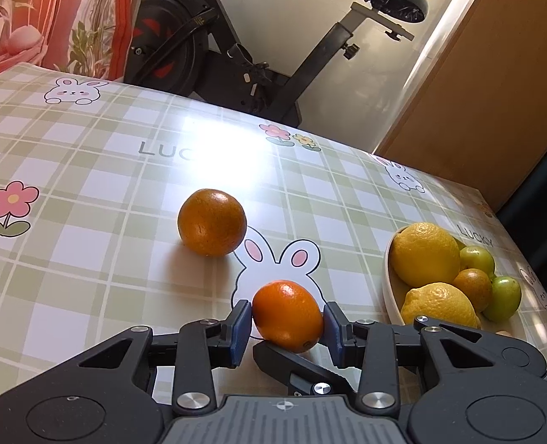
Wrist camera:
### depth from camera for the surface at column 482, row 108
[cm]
49.4 centimeters

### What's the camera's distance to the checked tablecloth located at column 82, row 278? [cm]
15.6 centimeters

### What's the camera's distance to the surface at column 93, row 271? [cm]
16.2 centimeters

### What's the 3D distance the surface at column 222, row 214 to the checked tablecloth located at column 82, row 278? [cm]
9.4 centimeters

